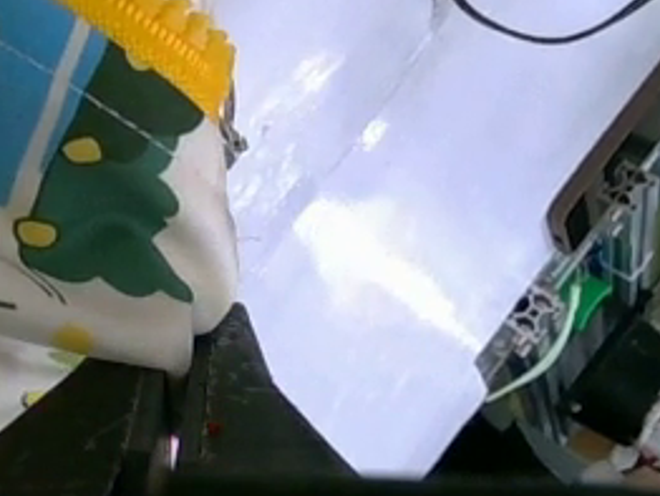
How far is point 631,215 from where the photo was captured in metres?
0.758

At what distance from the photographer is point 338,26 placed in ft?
1.119

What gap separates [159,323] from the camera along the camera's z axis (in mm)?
114

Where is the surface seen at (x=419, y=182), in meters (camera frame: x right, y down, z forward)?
(0.041, -0.032, 0.478)

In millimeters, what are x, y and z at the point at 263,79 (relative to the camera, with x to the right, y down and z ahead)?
(-22, -55, 321)

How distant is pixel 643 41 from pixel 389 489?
0.648m

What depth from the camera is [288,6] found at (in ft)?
1.019

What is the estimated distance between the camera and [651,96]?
2.269ft

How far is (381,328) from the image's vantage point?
544 millimetres

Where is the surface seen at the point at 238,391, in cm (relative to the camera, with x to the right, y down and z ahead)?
(-1.0, 1.5, 10.2)

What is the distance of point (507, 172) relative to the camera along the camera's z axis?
571 millimetres

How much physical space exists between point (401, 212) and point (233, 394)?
384mm

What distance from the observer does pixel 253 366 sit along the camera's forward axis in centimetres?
11.2

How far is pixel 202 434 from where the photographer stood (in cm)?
9.1

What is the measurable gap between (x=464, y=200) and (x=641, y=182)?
0.255 metres
